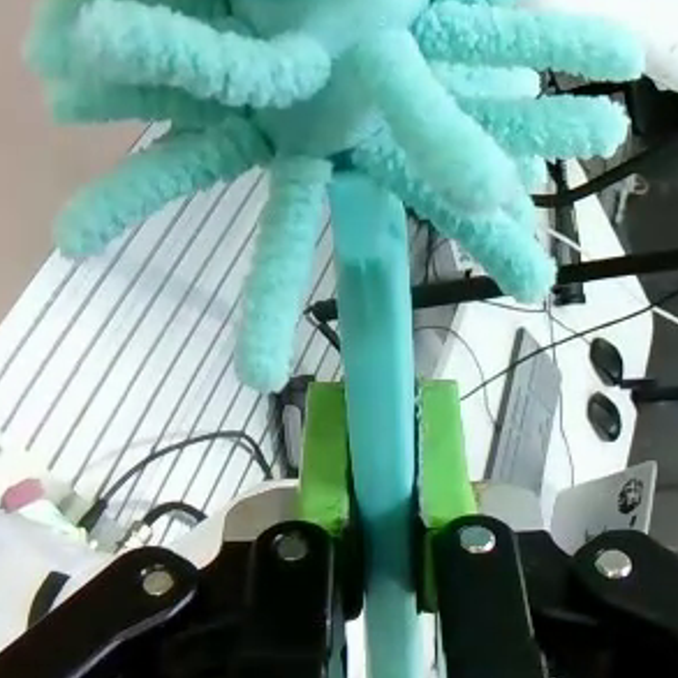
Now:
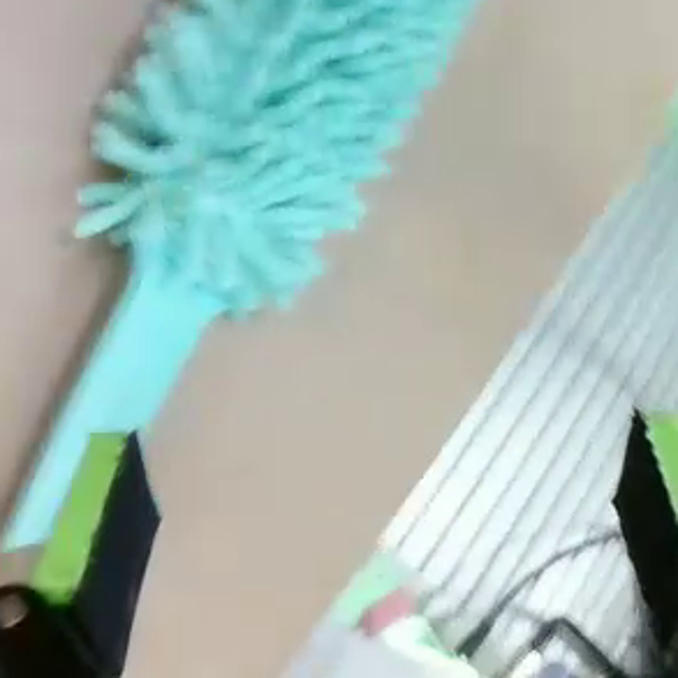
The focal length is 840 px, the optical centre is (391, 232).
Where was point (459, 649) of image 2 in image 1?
[79, 523]
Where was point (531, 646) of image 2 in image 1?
[143, 522]
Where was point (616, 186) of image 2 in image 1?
[125, 149]
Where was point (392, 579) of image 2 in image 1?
[21, 471]
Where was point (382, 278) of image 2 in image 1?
out of view
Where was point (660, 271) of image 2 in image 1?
[250, 225]
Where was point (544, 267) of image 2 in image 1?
[60, 210]
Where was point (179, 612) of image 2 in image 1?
out of view
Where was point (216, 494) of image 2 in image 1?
out of view
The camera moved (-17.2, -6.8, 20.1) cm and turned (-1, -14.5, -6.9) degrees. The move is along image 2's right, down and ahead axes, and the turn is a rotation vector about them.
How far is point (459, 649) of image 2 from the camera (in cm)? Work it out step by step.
Same point in image 1: (79, 523)
Lens distortion: too large to triangulate
Depth ≈ 53.0 cm
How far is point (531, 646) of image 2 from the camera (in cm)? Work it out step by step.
Same point in image 1: (143, 522)
Lens distortion: too large to triangulate
Depth ≈ 55.1 cm
